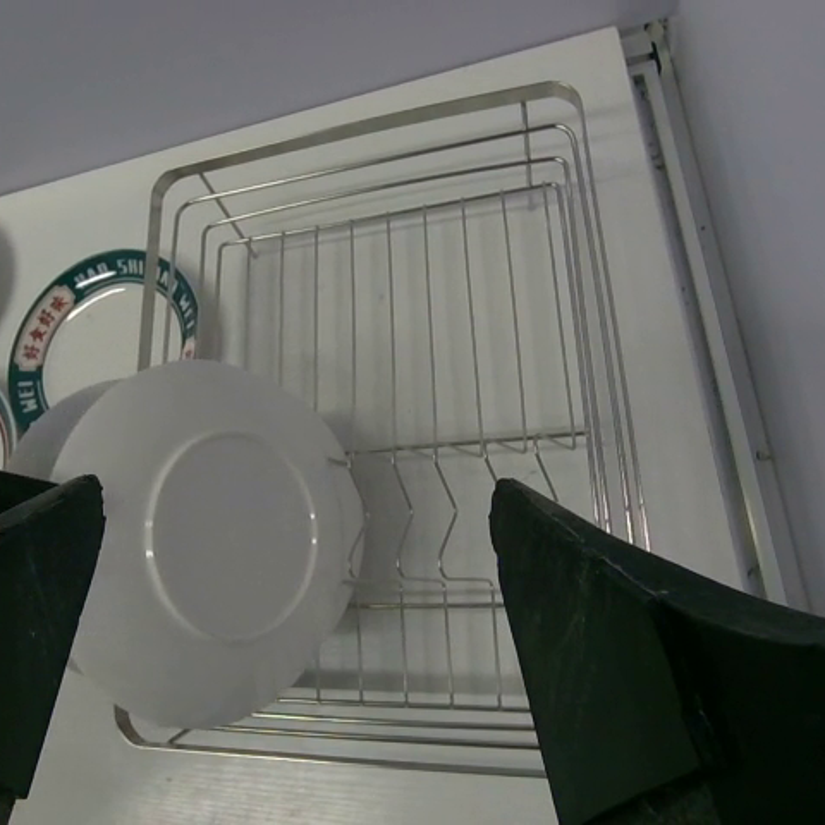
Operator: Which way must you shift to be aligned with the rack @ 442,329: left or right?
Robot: right
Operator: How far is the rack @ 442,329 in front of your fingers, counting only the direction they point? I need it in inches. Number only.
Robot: 11.5
